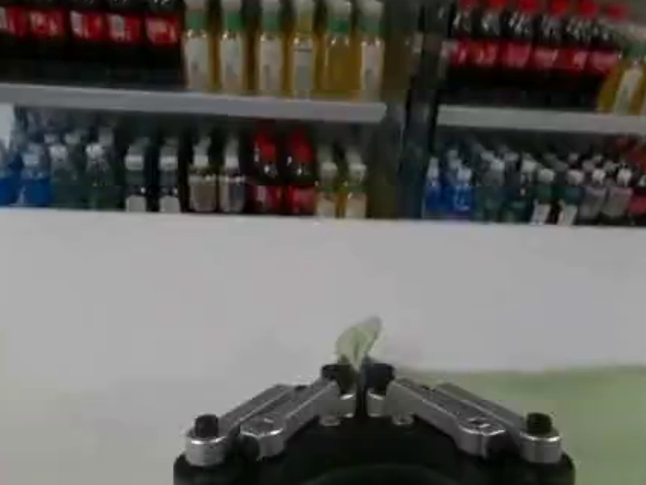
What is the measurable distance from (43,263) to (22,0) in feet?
2.82

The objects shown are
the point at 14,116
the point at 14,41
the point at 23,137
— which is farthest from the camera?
the point at 14,116

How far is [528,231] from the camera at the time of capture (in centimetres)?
45.2

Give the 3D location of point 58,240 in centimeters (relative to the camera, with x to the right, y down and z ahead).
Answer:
(-19.9, -0.1, 37.7)

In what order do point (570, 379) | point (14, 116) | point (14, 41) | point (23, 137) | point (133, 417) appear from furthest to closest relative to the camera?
1. point (14, 116)
2. point (23, 137)
3. point (14, 41)
4. point (570, 379)
5. point (133, 417)

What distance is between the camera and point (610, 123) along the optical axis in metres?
1.19

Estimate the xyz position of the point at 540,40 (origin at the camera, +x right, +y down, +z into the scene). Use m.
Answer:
(0.489, -0.454, 1.123)

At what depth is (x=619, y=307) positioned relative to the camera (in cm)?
36.2

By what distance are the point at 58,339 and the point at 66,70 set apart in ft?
3.01

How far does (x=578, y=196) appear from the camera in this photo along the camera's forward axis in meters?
1.27

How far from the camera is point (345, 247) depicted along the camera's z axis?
40.4 centimetres

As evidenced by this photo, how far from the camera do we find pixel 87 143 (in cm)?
116.1

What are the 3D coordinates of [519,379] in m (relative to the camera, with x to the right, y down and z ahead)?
(0.115, 0.080, 0.291)

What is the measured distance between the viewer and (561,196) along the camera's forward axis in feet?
4.20

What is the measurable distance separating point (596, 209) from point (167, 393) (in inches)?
51.48

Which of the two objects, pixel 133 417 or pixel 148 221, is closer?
pixel 133 417

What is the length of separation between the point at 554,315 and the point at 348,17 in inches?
35.12

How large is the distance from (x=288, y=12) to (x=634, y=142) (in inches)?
41.50

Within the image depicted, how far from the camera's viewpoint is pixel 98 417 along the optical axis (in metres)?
0.24

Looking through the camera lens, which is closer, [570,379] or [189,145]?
[570,379]

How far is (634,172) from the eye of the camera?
1.29 metres

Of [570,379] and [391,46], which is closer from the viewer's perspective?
[570,379]

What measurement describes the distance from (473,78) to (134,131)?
83.2 centimetres
